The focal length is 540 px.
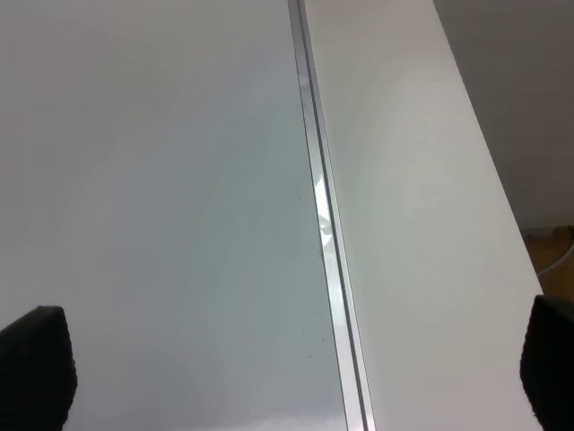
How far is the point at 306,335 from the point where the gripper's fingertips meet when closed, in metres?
0.33

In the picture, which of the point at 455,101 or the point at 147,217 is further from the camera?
the point at 455,101

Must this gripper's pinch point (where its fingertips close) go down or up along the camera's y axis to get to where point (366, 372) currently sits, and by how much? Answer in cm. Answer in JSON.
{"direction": "down", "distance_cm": 9.2}

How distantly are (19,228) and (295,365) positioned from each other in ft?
0.86

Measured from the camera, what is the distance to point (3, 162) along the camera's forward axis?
0.51m

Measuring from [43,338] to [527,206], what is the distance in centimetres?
146.6

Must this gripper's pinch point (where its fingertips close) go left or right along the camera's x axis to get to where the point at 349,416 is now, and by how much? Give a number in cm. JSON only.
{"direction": "right", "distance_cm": 4.2}

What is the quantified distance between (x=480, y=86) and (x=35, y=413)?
1056mm

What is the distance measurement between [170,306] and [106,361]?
0.06m

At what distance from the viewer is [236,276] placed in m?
0.47

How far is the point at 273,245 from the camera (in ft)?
1.61

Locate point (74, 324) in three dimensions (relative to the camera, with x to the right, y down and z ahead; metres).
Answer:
(-0.167, 0.084, 0.429)

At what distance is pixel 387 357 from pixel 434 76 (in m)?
0.38

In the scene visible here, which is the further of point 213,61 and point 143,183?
point 213,61

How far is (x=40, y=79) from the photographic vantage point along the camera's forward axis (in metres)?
0.59

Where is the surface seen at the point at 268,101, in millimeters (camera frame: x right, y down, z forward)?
(-23, -127, 606)

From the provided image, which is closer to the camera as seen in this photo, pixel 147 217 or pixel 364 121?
pixel 147 217

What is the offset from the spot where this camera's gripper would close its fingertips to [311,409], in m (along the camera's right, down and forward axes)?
(0.014, 0.113, 0.286)

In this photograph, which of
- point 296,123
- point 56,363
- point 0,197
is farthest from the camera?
point 296,123

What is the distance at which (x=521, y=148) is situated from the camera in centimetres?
120.6

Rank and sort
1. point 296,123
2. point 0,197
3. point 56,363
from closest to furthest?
1. point 56,363
2. point 0,197
3. point 296,123

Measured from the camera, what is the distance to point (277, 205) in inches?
20.40

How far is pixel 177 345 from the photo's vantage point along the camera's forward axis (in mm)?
426

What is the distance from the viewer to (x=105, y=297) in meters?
0.45

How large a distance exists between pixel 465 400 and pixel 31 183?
0.42 meters

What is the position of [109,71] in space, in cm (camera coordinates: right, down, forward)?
(-19.8, -16.0, 60.9)

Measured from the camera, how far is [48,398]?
4.23 inches
